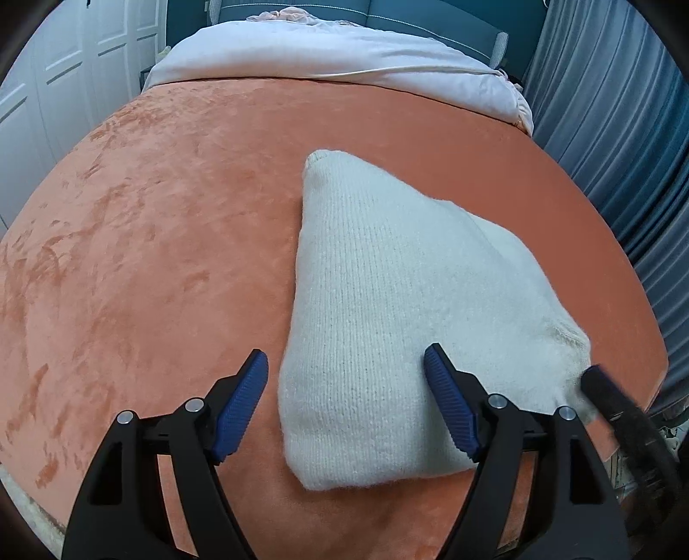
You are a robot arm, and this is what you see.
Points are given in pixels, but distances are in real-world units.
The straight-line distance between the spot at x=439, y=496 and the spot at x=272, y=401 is 15.1 centimeters.
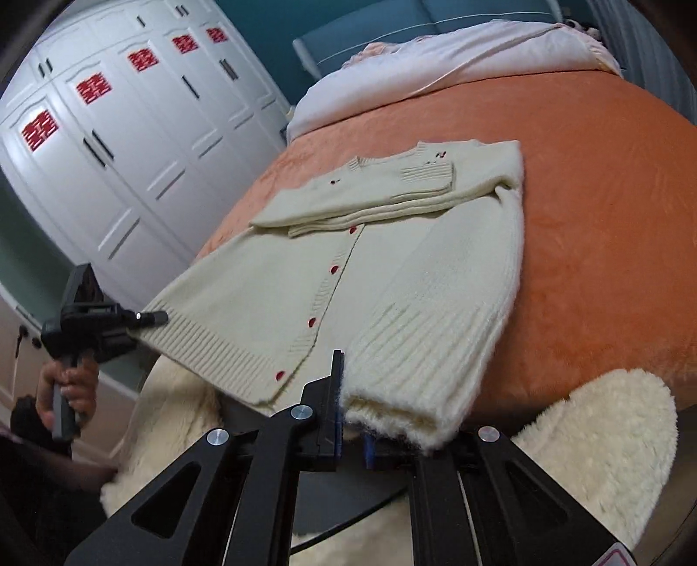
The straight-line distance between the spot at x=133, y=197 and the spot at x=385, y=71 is 130.7 centimeters.
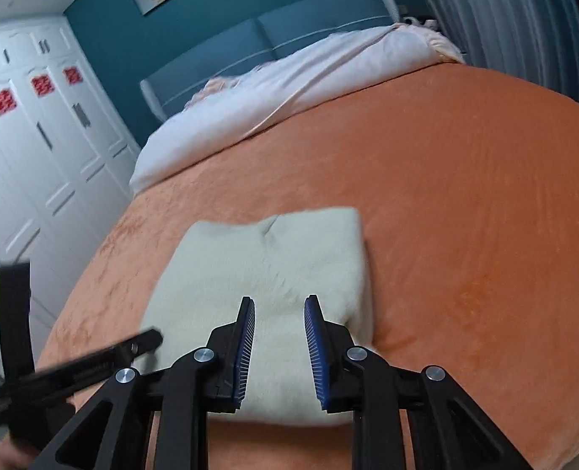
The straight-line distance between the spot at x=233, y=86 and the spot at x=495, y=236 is 162.3 centimeters.
